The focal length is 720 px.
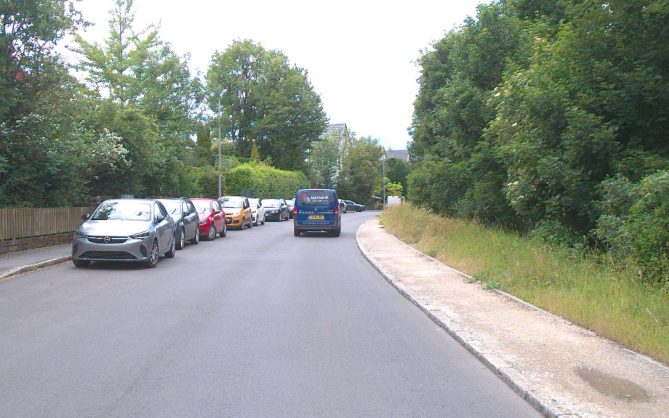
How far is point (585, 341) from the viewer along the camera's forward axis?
24.6 ft

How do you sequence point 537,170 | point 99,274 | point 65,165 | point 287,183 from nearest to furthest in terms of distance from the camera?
point 99,274
point 537,170
point 65,165
point 287,183

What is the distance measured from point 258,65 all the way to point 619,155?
6671cm

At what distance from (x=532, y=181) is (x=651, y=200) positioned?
20.3 feet

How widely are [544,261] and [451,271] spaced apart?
3139 mm

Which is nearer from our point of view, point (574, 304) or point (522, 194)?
point (574, 304)

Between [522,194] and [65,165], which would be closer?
[522,194]

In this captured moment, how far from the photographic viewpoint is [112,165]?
27619 mm

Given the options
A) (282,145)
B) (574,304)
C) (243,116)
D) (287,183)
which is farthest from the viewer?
(243,116)

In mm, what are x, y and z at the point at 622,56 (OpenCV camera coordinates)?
(6314, -3187, 15803)

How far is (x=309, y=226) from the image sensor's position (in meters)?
28.2

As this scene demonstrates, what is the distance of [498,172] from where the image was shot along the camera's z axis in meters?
22.9

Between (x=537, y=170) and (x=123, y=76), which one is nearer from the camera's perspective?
(x=537, y=170)

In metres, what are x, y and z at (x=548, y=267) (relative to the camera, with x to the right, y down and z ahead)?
(3.45, 0.90, 11.64)

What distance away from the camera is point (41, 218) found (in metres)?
19.3

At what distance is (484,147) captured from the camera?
22.3 meters

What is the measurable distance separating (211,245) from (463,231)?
8.26 m

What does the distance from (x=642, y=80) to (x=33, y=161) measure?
615 inches

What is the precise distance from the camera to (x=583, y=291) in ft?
32.6

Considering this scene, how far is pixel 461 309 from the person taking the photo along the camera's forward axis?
9.84 metres

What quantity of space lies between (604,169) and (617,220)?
341 centimetres

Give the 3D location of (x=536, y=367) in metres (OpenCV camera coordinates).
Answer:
(1.79, 1.34, 6.41)

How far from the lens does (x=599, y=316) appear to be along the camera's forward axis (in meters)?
8.12
